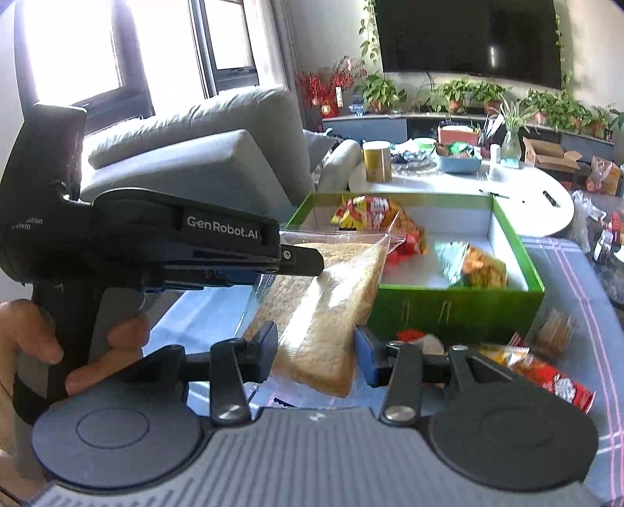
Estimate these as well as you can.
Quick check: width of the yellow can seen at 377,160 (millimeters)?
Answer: Maybe 75 millimeters.
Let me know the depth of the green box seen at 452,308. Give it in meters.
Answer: Roughly 0.21 meters from the viewpoint.
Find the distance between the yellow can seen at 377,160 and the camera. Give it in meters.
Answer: Its depth is about 0.75 meters.
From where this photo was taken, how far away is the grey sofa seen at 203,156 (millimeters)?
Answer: That's 388 millimeters.
